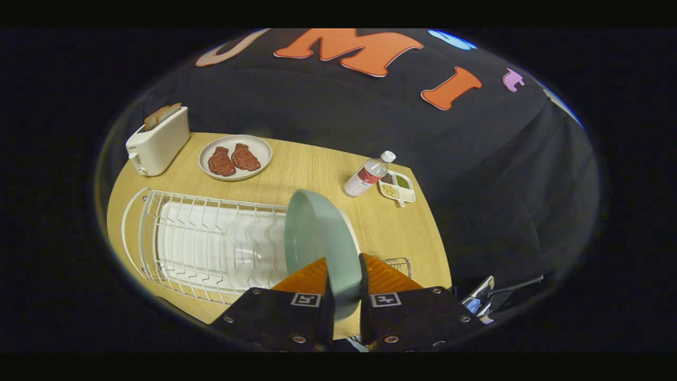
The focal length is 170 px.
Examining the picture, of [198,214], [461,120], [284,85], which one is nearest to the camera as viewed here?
[198,214]

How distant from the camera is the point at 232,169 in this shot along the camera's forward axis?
1.063 feet

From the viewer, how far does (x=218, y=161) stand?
12.45 inches

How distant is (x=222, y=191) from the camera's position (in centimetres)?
30.0

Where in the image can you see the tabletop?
(318, 170)

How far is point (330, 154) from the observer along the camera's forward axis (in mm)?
494

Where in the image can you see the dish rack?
(200, 243)

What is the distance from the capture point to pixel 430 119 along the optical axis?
1.576 ft

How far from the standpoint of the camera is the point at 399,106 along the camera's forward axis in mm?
440

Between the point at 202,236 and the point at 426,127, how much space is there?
2.370 feet

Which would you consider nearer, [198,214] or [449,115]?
[198,214]

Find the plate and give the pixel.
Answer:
(311,238)

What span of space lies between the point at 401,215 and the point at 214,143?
1.867ft

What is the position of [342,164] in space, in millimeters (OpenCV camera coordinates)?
(-3, -129, 496)

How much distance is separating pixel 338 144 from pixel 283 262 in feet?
1.398

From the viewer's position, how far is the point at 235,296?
0.741 feet

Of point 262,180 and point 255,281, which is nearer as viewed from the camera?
point 255,281

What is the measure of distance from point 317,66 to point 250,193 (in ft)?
1.156

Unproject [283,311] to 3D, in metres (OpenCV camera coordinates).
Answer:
(-0.029, 0.049, 0.067)

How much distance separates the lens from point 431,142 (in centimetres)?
58.2
